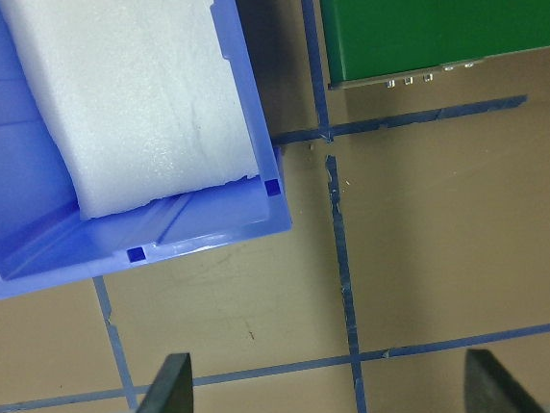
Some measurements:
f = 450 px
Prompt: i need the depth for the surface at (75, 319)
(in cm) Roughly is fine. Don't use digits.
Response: forty-five centimetres

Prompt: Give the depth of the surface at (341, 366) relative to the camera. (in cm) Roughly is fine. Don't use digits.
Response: forty-seven centimetres

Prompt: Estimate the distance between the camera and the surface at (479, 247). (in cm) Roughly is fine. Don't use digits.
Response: forty-three centimetres

